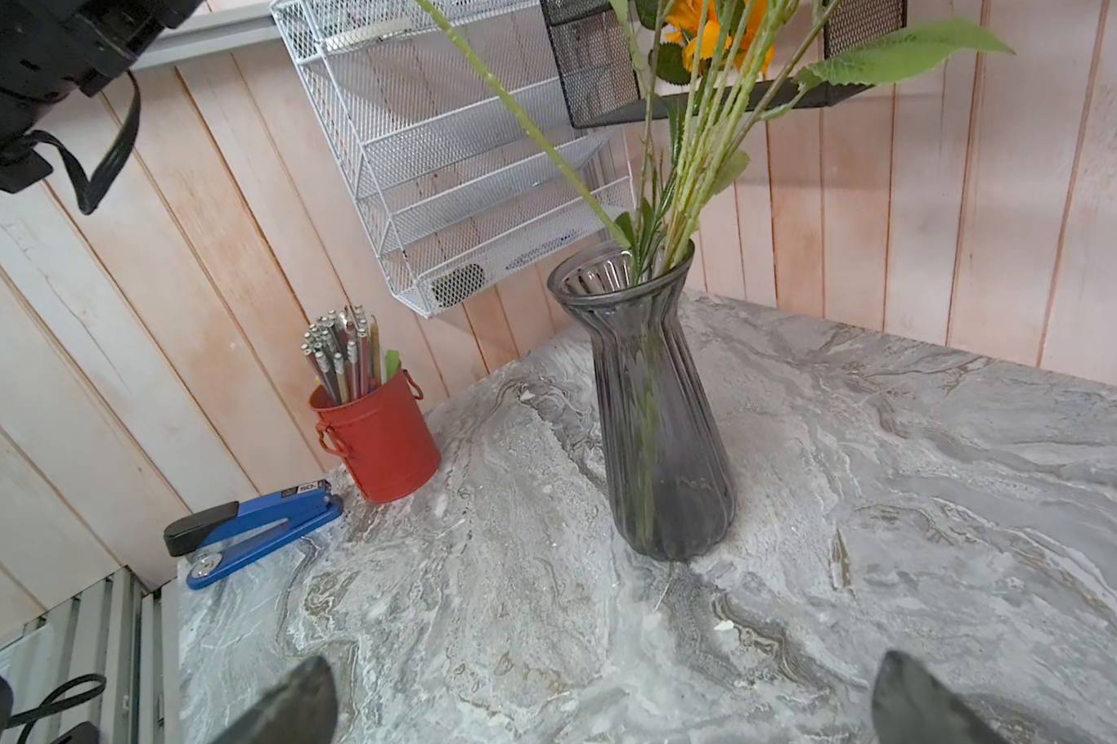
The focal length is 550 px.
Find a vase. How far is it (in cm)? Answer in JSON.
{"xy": [670, 481], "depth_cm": 38.8}
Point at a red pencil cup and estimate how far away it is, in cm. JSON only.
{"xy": [375, 433], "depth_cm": 54.7}
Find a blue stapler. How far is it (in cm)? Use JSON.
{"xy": [228, 535], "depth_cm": 54.0}
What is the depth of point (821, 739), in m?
0.302
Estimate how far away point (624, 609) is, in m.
0.402
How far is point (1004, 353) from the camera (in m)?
0.523
